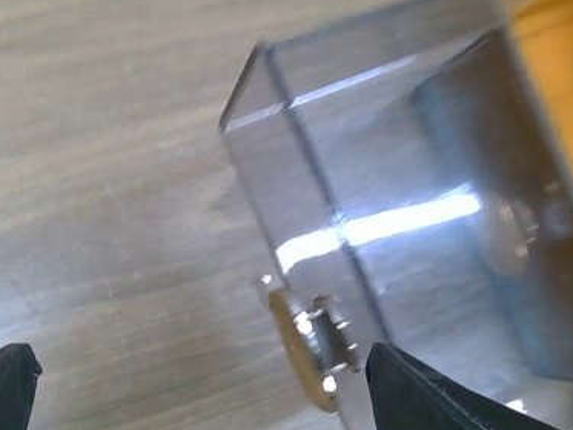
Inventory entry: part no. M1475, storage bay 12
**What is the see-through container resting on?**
The see-through container is resting on a surface with a wood-grain look.

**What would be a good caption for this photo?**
A clear plastic container with a shiny fitting sits on a wood-grain surface between dark gripper tips.

**How far is the spot at pixel (158, 37) to the drawer at pixel (450, 200), in m? Round it. Leave out the unit.**
0.17

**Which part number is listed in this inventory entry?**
M1475

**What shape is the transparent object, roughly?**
Boxy, with straight edges

**Pick the farther one: the drawer at pixel (450, 200) or the spot at pixel (168, 332).**
drawer at pixel (450, 200)

